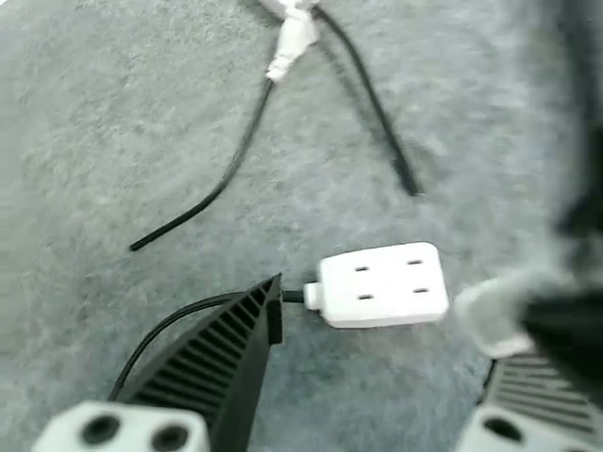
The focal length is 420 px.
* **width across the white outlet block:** 1.3 inches
